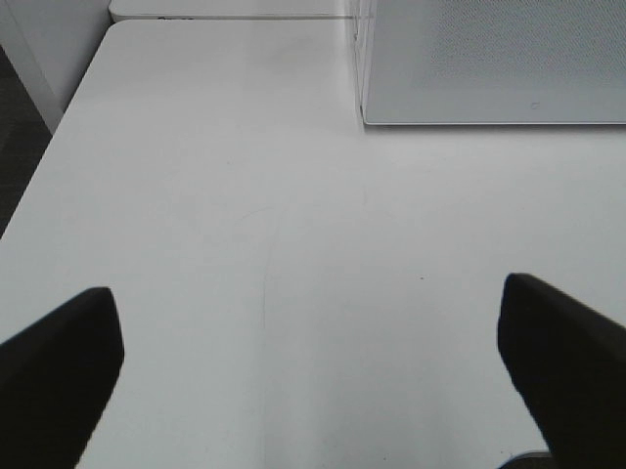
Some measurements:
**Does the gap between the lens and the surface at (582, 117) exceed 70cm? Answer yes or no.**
No.

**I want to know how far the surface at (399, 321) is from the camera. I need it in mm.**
I'd estimate 400mm.

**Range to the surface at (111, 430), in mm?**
Roughly 348mm from the viewpoint.

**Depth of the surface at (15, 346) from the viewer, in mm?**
Around 91mm.

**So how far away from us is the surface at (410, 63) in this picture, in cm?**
Around 47.6cm.

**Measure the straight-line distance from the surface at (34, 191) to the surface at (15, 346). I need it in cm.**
Looks like 46.6cm.

